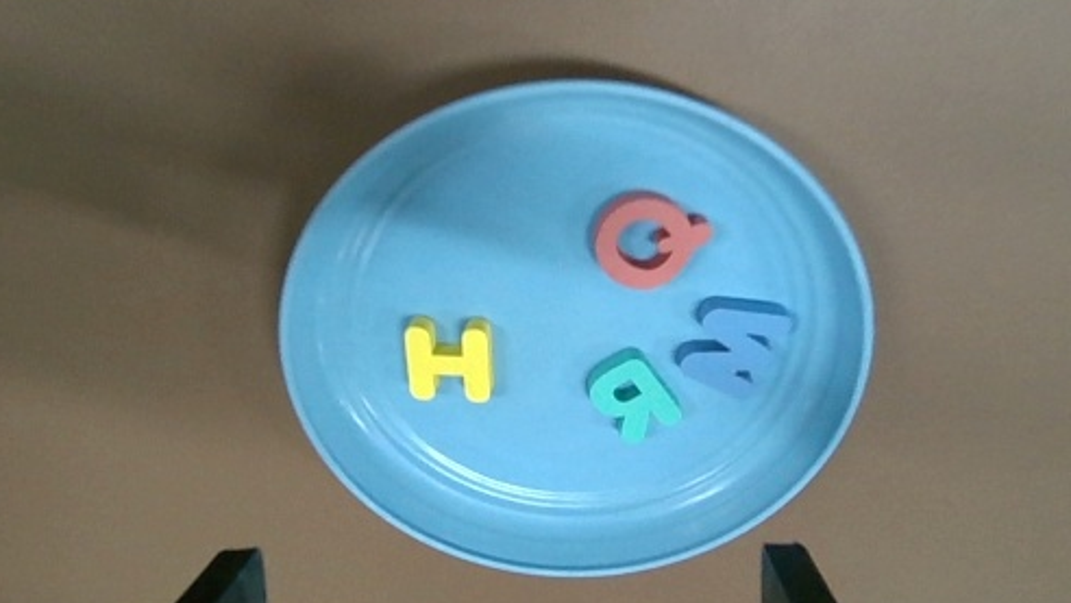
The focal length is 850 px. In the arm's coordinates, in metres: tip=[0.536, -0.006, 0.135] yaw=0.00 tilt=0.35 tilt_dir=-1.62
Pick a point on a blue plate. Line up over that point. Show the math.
Blue plate: pixel (462, 223)
Spot straight below the gripper: (540, 245)
Error right in the picture ~ -0.026 m
Error up in the picture ~ 0.009 m
Picture right, in the arm's axes = (cos(yaw), sin(yaw)) = (cos(0.00), sin(0.00)) = (1.000, 0.000)
Picture up, in the arm's axes = (-sin(yaw), cos(yaw)) = (0.000, 1.000)
Move = error right * picture right + error up * picture up = -0.026 * (1.000, 0.000) + 0.009 * (0.000, 1.000) = (-0.026, 0.009) m
New position = tip + move = (0.536, -0.006) + (-0.026, 0.009) = (0.510, 0.003) m
Length of the move = sqrt((-0.026)**2 + 0.009**2) = 0.028 m
Already lined up (within 0.02 m)? 0.028 >= 0.02, so no
